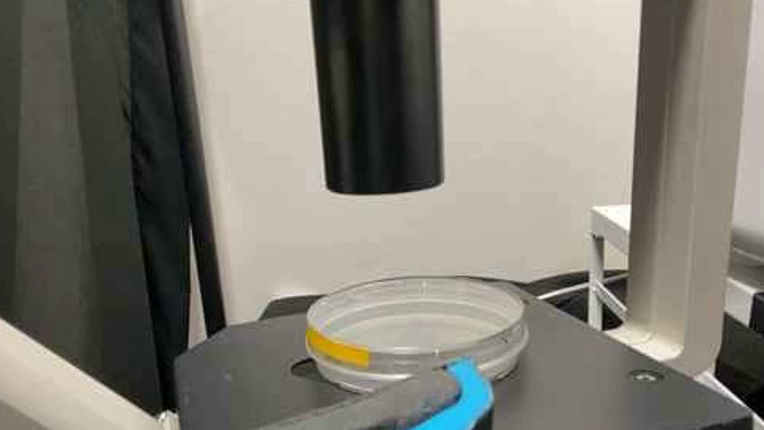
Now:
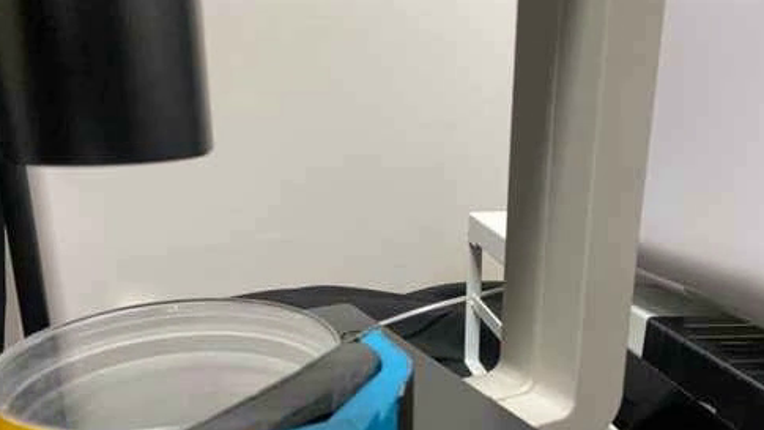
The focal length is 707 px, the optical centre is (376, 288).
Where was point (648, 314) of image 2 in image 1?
[753, 290]
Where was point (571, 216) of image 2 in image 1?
[678, 211]
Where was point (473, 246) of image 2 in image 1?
[595, 237]
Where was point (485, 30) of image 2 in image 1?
[606, 35]
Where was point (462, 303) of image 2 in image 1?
[585, 289]
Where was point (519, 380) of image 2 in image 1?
[641, 332]
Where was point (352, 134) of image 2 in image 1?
[480, 138]
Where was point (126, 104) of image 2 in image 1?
[405, 158]
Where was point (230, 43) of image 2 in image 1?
hidden
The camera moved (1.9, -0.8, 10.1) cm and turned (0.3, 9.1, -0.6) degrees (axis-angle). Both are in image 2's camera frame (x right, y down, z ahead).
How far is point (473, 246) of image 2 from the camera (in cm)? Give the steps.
Same point in image 1: (595, 237)
Lens distortion: small
Without the rotation = (595, 237) rotated by (-0.3, -9.1, 0.6) degrees = (477, 244)
Shift in x = 477 - 473 = 4 px, too small to triangulate
Depth: about 70.8 cm
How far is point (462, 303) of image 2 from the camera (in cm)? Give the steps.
Same point in image 1: (585, 289)
Lens distortion: small
Without the rotation = (585, 289) rotated by (-0.3, -9.1, 0.6) degrees = (467, 294)
Shift in y = 294 - 303 = -9 px, too small to triangulate
Depth: about 78.9 cm
